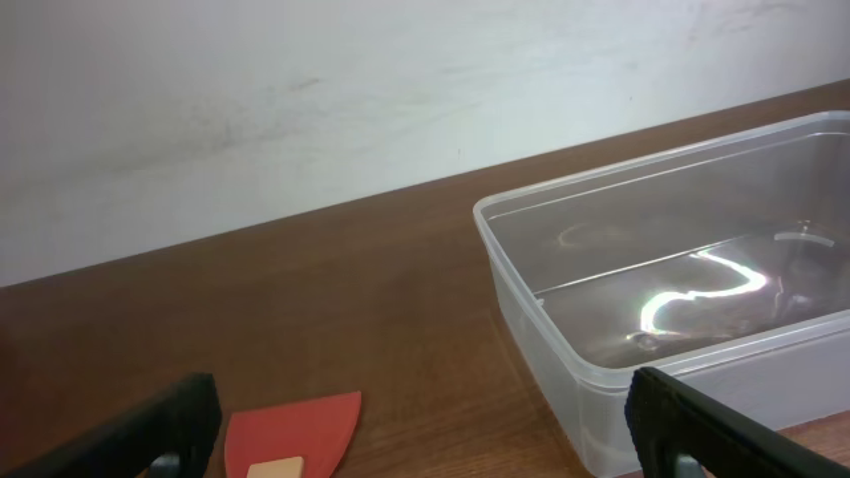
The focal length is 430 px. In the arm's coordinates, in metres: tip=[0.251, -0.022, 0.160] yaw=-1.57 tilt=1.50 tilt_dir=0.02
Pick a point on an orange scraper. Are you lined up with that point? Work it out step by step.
Orange scraper: pixel (306, 429)
Spot straight below the gripper: below the image
Offset right in the image ≈ -0.113 m
Offset up in the image ≈ 0.120 m
Image right, in the arm's axes = (cos(yaw), sin(yaw)) = (cos(-1.57), sin(-1.57)) = (0.001, -1.000)
Image up, in the arm's axes = (-sin(yaw), cos(yaw)) = (1.000, 0.001)
Move = offset right · image right + offset up · image up = -0.113 · (0.001, -1.000) + 0.120 · (1.000, 0.001) = (0.120, 0.113) m
New position = tip + move = (0.251, -0.022) + (0.120, 0.113) = (0.371, 0.091) m
Length of the move = √(0.120² + 0.113²) = 0.165 m
Lined up (within 0.02 m)? 0.165 ≥ 0.02, so no
